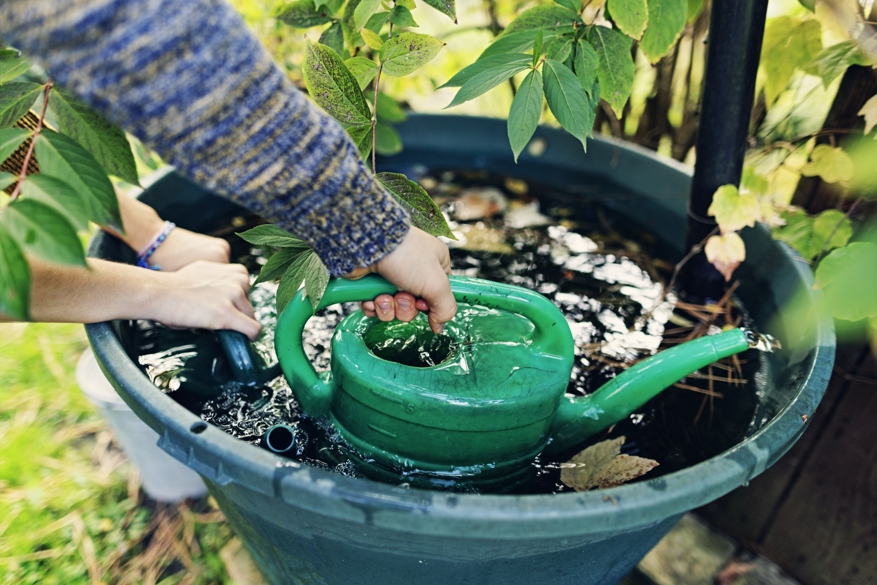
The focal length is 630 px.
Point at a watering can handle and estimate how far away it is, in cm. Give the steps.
Location: (377, 285)
Edge pixels: (274, 348), (553, 303)
Span in pixels = sqrt((553 - 274)^2 + (348 - 303)^2) = 283 px
Physical span ≈ 24.1 cm
Distance = focal length * physical span / span in pixels = 630 * 24.1 / 283 = 53.7 cm
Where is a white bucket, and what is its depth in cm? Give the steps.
Location: (137, 439)
Edge pixels: (78, 363), (183, 498)
Span in pixels = sqrt((183 - 78)^2 + (498 - 363)^2) = 171 px
Physical span ≈ 22.4 cm
Distance = focal length * physical span / span in pixels = 630 * 22.4 / 171 = 82.5 cm
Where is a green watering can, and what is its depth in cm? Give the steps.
Location: (469, 385)
Edge pixels: (232, 363), (741, 350)
Span in pixels = sqrt((741 - 232)^2 + (363 - 350)^2) = 509 px
Physical span ≈ 43.3 cm
Distance = focal length * physical span / span in pixels = 630 * 43.3 / 509 = 53.6 cm
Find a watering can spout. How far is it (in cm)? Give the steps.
Location: (638, 387)
Edge pixels: (545, 450), (743, 331)
Span in pixels = sqrt((743 - 545)^2 + (450 - 331)^2) = 231 px
Physical span ≈ 20.3 cm
Distance = focal length * physical span / span in pixels = 630 * 20.3 / 231 = 55.4 cm
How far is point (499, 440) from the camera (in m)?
0.526
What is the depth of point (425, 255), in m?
0.481
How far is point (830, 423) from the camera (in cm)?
73.5
